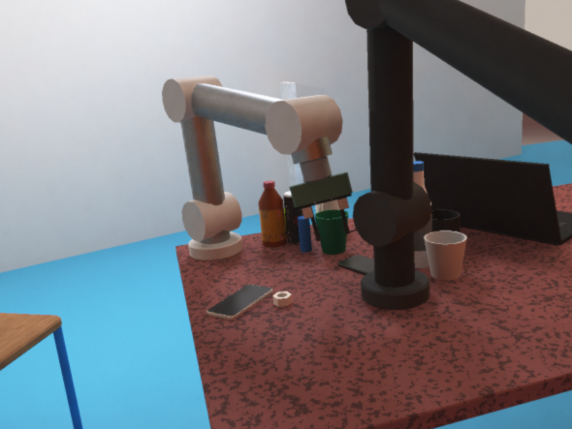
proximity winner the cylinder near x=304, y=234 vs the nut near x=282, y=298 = nut
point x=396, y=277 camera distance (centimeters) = 103
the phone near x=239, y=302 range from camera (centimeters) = 110
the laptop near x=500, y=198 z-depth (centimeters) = 129
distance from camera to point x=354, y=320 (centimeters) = 100
